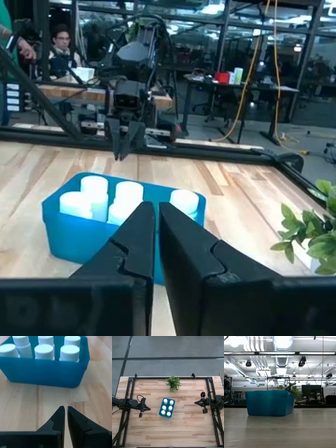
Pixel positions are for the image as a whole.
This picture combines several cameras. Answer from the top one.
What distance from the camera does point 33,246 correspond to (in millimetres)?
365

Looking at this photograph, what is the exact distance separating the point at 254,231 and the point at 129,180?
21.2 centimetres

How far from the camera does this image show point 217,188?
0.622m

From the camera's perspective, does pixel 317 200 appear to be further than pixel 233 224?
Yes

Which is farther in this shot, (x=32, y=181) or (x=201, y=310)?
(x=32, y=181)

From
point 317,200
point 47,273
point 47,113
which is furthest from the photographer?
point 47,113

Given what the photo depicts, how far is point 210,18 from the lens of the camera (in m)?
3.995

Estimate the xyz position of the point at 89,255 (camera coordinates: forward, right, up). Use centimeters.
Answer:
(33.8, -8.9, -9.9)

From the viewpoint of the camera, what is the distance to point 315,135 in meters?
4.466

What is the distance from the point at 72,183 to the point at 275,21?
4394 millimetres

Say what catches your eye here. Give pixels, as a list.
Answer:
- basket (155, 212)

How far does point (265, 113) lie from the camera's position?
421.0cm

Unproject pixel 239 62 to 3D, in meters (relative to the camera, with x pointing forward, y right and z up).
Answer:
(4.163, 0.937, 1.415)

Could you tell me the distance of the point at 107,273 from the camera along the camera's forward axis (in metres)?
0.059

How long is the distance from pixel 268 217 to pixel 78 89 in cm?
140.3

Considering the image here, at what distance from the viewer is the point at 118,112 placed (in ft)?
1.782

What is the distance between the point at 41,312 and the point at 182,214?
0.210 feet

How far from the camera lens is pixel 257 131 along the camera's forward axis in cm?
431.3
